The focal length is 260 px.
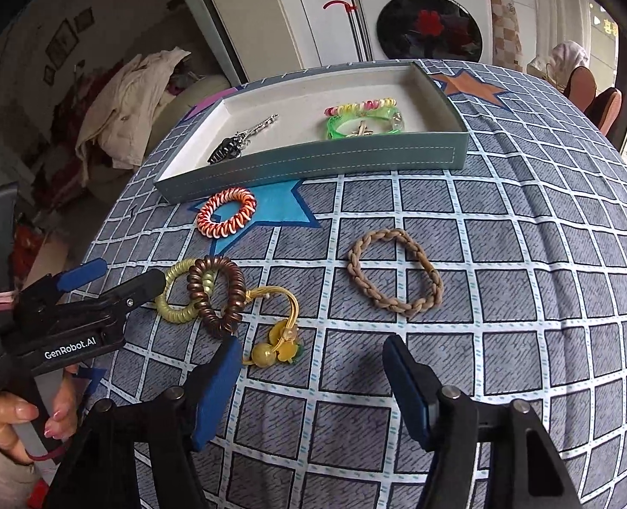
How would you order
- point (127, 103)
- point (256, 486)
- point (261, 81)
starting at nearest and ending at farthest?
point (256, 486), point (261, 81), point (127, 103)

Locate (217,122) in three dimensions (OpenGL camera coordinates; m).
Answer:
(-0.140, 0.199, -0.337)

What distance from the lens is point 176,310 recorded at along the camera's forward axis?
0.17 m

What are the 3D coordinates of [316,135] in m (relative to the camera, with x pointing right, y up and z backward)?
(0.003, 0.122, -0.250)

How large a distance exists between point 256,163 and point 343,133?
0.300ft

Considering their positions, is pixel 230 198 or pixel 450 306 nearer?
pixel 450 306

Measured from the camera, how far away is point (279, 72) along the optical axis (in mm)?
923

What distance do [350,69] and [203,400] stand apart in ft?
1.27

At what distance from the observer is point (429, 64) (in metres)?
0.34

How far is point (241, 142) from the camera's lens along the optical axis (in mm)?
265

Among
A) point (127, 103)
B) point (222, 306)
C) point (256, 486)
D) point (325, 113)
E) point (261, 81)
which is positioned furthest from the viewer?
point (127, 103)

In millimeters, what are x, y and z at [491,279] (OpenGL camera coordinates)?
(104, -13, -128)

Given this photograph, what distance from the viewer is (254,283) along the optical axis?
17.0 centimetres

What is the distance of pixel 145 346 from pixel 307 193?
176 millimetres

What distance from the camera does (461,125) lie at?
0.17 metres

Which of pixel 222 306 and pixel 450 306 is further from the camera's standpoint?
pixel 222 306

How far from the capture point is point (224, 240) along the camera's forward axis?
201 mm

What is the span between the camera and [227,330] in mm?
140

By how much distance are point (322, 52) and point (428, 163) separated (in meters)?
1.29

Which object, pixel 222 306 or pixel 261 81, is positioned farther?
pixel 261 81

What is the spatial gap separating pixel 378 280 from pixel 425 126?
0.583ft

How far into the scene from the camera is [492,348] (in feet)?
0.36

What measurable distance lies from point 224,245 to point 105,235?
241 mm
